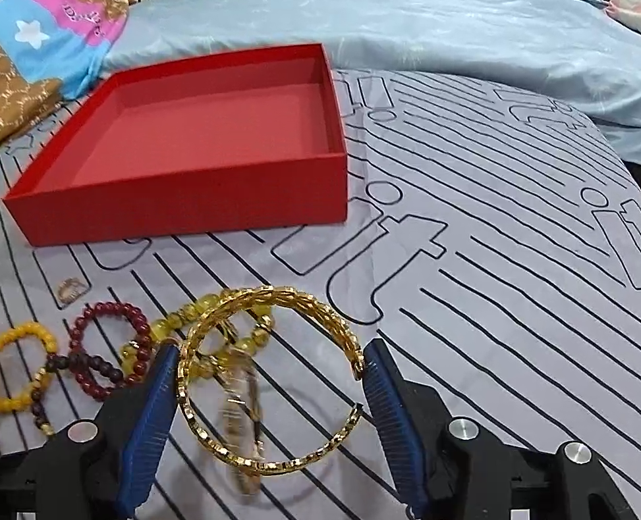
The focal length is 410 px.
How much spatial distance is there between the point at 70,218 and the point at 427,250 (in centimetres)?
23.0

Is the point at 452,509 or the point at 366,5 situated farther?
the point at 366,5

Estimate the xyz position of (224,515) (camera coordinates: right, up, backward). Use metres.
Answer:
(-0.037, -0.107, -0.143)

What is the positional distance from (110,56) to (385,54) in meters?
0.387

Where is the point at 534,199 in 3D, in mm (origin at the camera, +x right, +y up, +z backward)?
(157, 43, -267)

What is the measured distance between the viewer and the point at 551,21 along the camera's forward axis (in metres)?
0.573

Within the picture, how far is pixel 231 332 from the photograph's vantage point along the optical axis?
201 mm

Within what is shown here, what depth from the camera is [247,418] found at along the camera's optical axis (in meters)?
0.175

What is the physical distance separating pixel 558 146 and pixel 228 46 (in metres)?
0.400

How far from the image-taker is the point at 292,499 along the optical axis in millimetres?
148

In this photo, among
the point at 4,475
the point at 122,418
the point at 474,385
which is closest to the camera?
the point at 4,475

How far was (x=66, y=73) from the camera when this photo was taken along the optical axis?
0.440 meters

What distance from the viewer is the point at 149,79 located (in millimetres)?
391

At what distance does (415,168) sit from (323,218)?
9.4cm

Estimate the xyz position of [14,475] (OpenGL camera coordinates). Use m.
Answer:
(-0.060, -0.045, -0.056)

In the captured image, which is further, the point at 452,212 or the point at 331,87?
the point at 331,87

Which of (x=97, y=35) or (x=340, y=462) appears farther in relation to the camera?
(x=97, y=35)

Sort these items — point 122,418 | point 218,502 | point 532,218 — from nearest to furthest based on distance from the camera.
point 122,418 → point 218,502 → point 532,218

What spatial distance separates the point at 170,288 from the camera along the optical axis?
228 mm

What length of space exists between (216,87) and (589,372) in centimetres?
42.3

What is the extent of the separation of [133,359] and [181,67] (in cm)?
33.1

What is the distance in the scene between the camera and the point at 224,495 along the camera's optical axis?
14.9 cm

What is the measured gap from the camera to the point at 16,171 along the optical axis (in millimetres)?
341
